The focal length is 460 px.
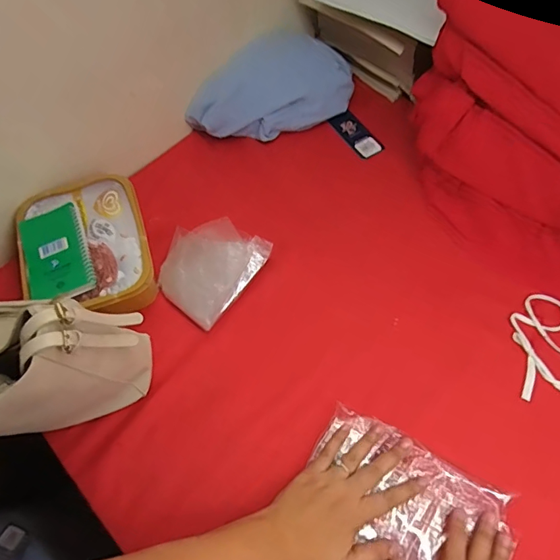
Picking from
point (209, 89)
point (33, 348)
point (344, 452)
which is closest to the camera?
point (33, 348)

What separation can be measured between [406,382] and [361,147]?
392 millimetres

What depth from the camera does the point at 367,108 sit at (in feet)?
2.63

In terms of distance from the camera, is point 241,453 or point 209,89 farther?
point 209,89

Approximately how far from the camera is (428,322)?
618mm

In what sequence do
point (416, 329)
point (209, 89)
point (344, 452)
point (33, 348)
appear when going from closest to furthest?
point (33, 348) < point (344, 452) < point (416, 329) < point (209, 89)

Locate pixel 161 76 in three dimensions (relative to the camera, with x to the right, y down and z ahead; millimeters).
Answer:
(-187, -320, 722)

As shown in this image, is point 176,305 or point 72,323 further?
point 176,305

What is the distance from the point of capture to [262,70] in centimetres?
74.3

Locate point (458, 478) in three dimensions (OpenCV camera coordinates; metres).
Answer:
(0.203, 0.226, 0.521)

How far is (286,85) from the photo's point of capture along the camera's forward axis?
2.446 feet

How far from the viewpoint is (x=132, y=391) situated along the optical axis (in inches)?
22.52

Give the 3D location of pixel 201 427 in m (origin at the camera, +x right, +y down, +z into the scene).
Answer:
(-0.098, 0.184, 0.573)

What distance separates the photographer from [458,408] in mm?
575

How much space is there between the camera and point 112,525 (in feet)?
1.70

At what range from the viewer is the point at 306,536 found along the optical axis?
459mm

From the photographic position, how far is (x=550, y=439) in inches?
21.38

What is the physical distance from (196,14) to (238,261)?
0.40 metres

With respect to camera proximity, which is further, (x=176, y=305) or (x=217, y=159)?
(x=217, y=159)

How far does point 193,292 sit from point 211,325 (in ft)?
0.17

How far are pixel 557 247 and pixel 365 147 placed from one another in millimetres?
324

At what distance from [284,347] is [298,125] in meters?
0.39

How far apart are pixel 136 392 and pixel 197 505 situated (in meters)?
0.15
